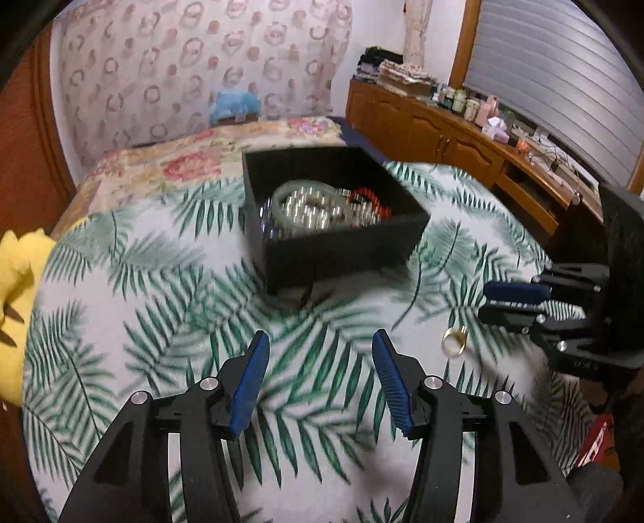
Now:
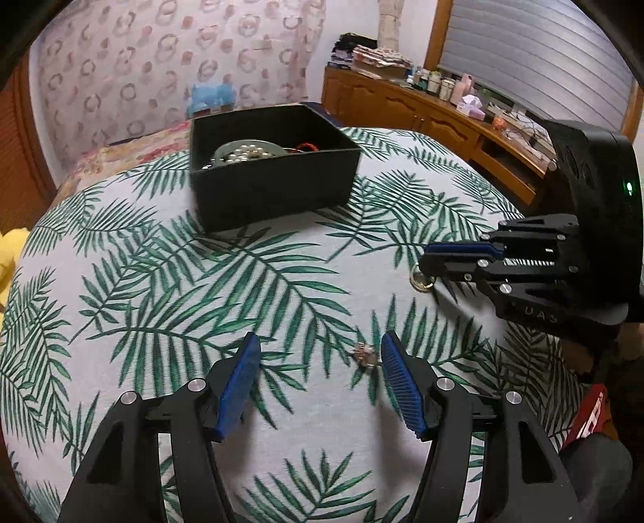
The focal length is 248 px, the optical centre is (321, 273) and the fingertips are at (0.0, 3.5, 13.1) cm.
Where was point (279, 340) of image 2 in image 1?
[352, 410]
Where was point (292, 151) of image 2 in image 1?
[351, 201]
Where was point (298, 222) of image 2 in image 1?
[361, 284]
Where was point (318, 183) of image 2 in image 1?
[386, 248]
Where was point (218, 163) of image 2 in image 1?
[281, 216]
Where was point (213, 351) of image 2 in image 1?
[291, 423]
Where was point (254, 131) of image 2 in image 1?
[308, 171]
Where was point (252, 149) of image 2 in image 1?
[310, 193]
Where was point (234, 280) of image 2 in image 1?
[305, 348]
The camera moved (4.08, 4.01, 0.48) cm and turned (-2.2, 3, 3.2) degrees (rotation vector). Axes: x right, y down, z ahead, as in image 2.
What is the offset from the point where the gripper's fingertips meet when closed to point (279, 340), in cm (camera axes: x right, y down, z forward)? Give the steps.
Match in image 1: (352, 410)
Lens distortion: too large to triangulate
Depth by eye ~ 13.7 cm
Right of the camera = (x - centre x) * depth / focal length = (279 - 321) * 13.7 / 248 = -2.3 cm
Down from the camera = (y - centre y) * depth / focal length = (340 - 273) * 13.7 / 248 = 3.7 cm
From the fingertips = (right, down, depth) - fingertips = (-2.3, 3.7, 13.7) - (0.0, 3.5, 13.1) = (-2.3, 0.2, 0.6) cm
Between the fingers? maybe
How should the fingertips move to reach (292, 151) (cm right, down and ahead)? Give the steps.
Match in image 1: (351, 201)
Lens distortion: too large to triangulate
Depth by eye ~ 24.1 cm
Right of the camera ~ -3.2 cm
Down from the camera ~ -13.0 cm
From the fingertips = (right, down, depth) - fingertips = (-3.2, -13.0, 24.1) - (0.0, 3.5, 13.1) = (-3.2, -16.5, 11.0) cm
Between the fingers? no
